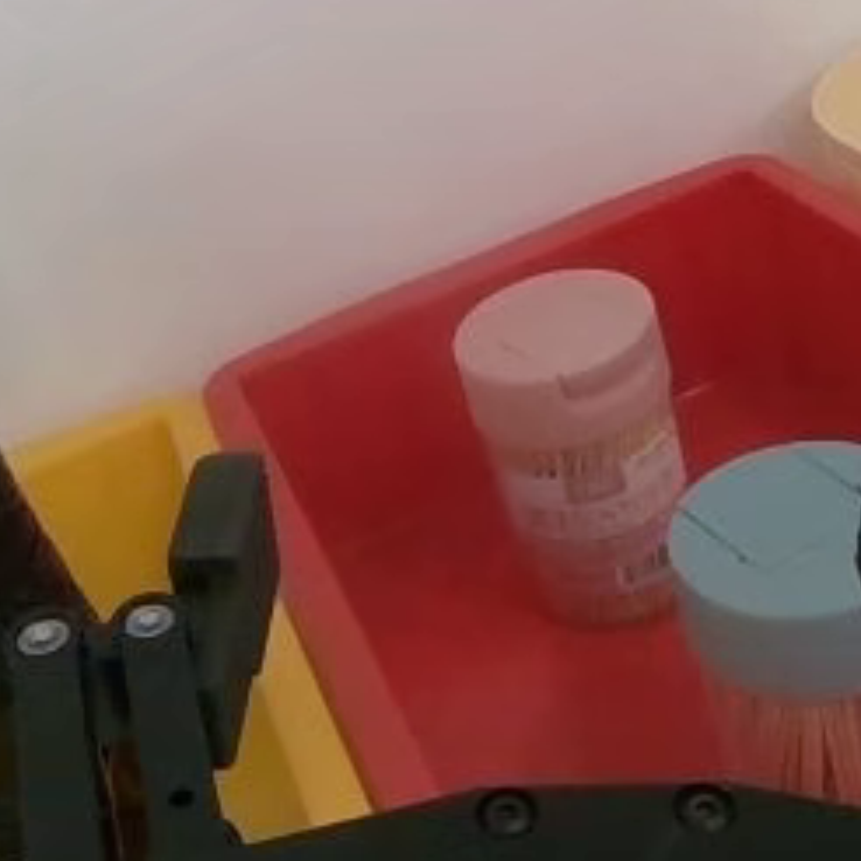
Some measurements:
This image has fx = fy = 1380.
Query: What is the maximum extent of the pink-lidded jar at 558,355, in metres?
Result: In real life, the pink-lidded jar at 558,355 is about 0.094 metres long.
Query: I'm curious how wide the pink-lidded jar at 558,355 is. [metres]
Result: The physical width of the pink-lidded jar at 558,355 comes out to 0.047 metres.
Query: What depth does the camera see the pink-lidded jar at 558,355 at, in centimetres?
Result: In camera coordinates, the pink-lidded jar at 558,355 has a depth of 33.4 centimetres.
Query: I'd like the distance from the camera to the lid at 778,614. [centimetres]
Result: The estimated depth of the lid at 778,614 from the camera is 24.3 centimetres.
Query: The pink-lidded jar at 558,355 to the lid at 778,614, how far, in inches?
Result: A string stretched from the pink-lidded jar at 558,355 to the lid at 778,614 would measure 4.3 inches.
